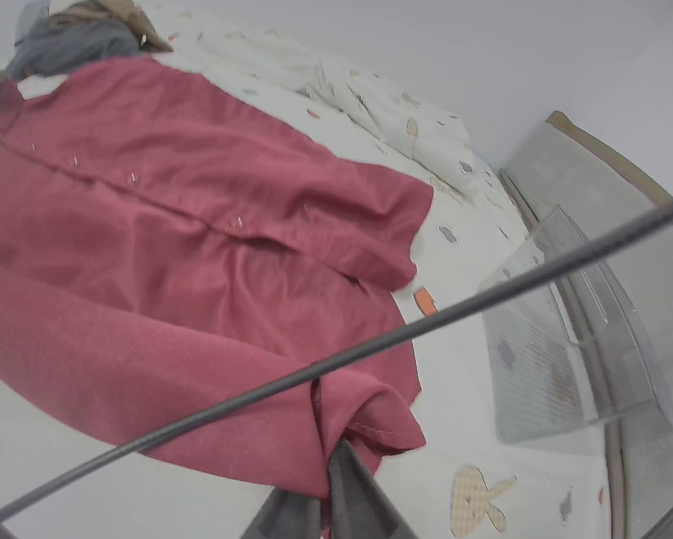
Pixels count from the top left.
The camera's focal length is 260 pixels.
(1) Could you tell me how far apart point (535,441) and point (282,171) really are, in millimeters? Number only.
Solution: 393
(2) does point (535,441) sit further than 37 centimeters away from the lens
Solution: Nope
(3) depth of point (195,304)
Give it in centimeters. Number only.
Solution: 14.8
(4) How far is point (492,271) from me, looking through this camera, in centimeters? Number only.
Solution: 38.3
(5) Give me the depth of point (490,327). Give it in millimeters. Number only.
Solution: 275
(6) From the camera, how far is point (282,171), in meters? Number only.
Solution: 0.235
